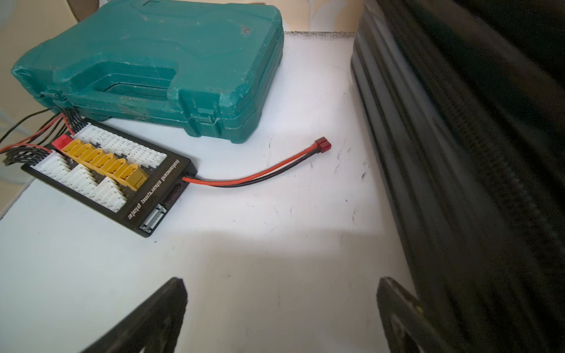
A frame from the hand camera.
With depth held fixed, what translation aligns the gripper with the red-black lead at 260,174 in cm?
Answer:
Left: 1.9 centimetres / up: 0.7 centimetres.
Check whether the teal tool case at 152,67 sits less than 30 centimetres away from the jaw tips. Write 1 for yes and 0 for no.
Answer:
1
what in-plane offset gets the end effector aligned with the charging plate at 106,174 in the wrist cam view
Measure in cm.
Answer:
Left: 15.0 centimetres / up: 1.2 centimetres.
What depth does the camera see the charging plate at 106,174 at in cm?
Answer:
16.9 centimetres.
Give me the range from the camera to the red-black lead at 260,174. Measure in cm.
Answer:
18.1 centimetres.
